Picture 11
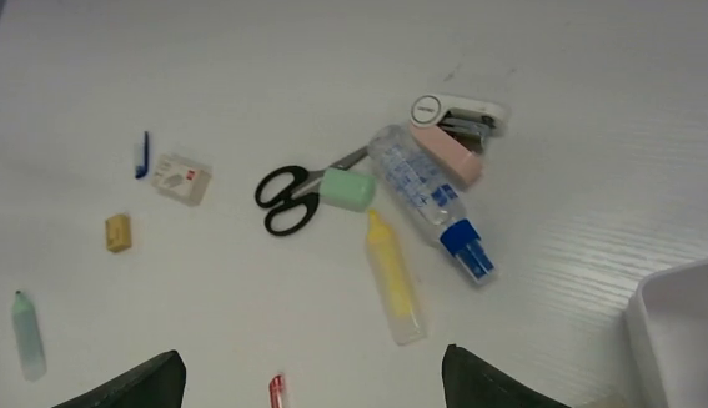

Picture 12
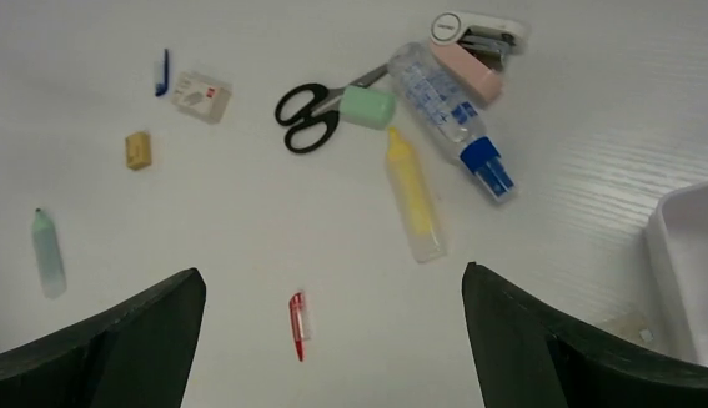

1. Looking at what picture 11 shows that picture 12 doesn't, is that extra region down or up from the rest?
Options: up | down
up
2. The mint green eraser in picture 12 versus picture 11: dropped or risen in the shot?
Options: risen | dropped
risen
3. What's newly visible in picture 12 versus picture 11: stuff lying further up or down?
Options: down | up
down
